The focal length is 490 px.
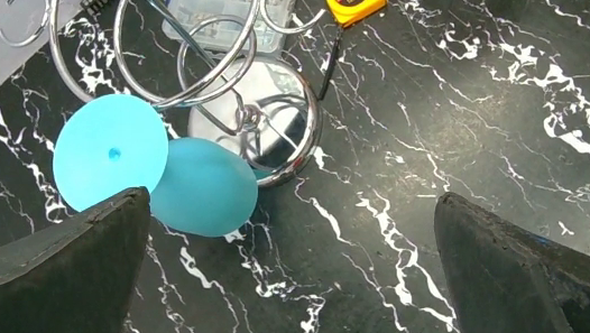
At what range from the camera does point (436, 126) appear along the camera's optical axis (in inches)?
19.27

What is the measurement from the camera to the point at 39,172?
22.96 inches

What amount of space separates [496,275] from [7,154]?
0.636 meters

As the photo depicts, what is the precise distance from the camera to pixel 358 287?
47.8 cm

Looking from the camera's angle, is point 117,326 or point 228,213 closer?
point 117,326

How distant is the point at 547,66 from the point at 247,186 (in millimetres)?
321

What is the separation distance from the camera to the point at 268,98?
1.700 feet

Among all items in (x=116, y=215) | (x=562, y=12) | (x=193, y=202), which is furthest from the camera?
(x=562, y=12)

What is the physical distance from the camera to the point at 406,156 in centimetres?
49.0

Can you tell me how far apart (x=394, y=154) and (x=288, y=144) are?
0.109 meters

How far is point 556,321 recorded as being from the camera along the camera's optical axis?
8.1cm

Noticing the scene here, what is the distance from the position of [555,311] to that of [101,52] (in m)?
0.611

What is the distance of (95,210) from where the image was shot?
0.401 ft

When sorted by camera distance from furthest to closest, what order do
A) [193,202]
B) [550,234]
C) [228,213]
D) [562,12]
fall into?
[562,12]
[550,234]
[228,213]
[193,202]

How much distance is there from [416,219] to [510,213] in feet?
0.287

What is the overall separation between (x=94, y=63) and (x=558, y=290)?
0.610m

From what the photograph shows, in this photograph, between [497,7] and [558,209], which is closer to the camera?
[558,209]

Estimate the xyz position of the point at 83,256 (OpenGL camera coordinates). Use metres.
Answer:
(-0.046, -0.019, -0.106)

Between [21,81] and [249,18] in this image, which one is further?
[21,81]

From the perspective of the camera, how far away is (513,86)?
0.479m

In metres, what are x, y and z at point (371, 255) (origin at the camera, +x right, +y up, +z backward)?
(0.076, -0.087, -0.481)

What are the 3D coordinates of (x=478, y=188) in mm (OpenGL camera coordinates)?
(178, -21, -470)

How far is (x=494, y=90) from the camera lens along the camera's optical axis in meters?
0.483
